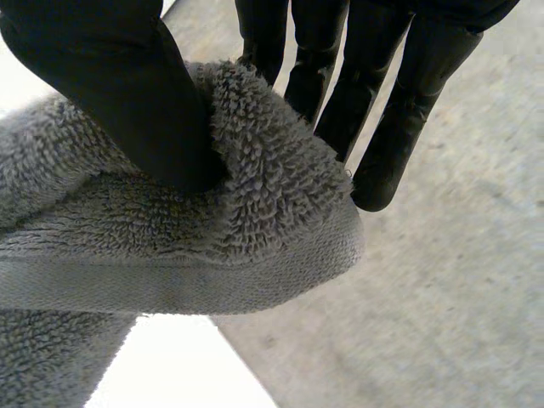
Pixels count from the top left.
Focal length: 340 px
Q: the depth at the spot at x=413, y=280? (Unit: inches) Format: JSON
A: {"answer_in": 23.7}
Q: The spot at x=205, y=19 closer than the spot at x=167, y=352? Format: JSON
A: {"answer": false}
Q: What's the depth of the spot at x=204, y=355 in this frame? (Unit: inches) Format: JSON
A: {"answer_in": 24.1}
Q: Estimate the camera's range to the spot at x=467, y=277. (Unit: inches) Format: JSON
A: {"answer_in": 22.5}
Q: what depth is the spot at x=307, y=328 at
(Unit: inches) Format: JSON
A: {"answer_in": 25.8}
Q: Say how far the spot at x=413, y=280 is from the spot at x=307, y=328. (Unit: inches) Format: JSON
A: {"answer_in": 8.7}
